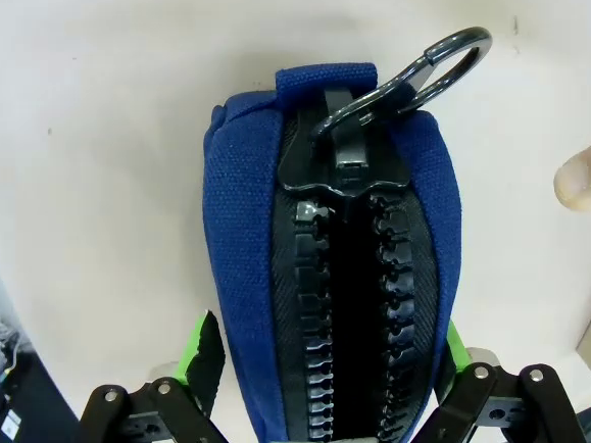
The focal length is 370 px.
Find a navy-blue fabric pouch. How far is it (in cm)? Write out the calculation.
Location: (337, 281)
Edges: (209, 253), (459, 253)
Size in the image = 459 - 209 = 250 px
Physical size ≈ 7.0 cm
Distance = focal length * physical size / size in the image = 370 * 7.0 / 250 = 10.4 cm
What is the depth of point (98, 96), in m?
0.158
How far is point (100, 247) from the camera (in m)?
0.193
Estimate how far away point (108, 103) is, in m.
0.160
